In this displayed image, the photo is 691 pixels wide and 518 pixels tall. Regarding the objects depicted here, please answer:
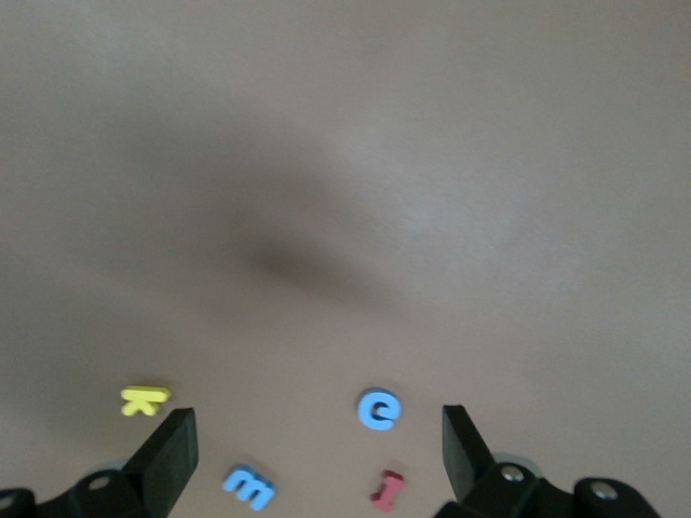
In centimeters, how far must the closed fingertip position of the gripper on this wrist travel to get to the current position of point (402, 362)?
16.8

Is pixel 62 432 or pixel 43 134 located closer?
pixel 43 134

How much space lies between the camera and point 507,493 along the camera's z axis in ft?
0.317

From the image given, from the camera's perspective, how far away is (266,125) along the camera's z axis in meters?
0.292

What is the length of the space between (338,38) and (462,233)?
0.528 ft

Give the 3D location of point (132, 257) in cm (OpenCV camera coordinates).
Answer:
(-16.1, -0.3, 31.0)

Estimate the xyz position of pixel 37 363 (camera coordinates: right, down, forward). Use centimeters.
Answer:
(-24.4, 8.0, 32.5)

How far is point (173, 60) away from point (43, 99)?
0.317 ft

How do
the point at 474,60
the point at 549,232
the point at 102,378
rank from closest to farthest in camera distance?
the point at 474,60 → the point at 549,232 → the point at 102,378

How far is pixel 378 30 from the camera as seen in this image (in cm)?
28.1

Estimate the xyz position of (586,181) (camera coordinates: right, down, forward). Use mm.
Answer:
(171, -57, 297)

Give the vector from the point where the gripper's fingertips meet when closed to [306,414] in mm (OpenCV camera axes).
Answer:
(-22, 63, 167)

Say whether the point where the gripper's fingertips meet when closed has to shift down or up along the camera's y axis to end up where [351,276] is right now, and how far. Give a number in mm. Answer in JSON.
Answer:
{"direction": "up", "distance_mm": 48}

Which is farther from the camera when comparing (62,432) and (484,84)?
(62,432)

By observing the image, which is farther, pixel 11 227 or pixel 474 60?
pixel 11 227

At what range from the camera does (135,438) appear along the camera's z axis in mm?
335

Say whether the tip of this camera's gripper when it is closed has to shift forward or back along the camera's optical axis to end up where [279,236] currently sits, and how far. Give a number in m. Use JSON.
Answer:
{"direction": "forward", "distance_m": 0.142}

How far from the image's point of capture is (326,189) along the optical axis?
0.300 m

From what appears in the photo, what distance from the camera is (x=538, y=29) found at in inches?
11.02

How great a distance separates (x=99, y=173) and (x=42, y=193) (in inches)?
1.81

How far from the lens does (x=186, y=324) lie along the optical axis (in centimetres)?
31.8

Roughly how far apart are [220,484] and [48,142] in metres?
0.294

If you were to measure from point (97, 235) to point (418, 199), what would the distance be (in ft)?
0.778

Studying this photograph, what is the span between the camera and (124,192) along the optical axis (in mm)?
301

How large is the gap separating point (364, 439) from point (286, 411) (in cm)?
6.6

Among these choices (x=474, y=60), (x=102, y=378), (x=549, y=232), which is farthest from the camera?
(x=102, y=378)

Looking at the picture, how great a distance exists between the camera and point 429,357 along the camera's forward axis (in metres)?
0.321
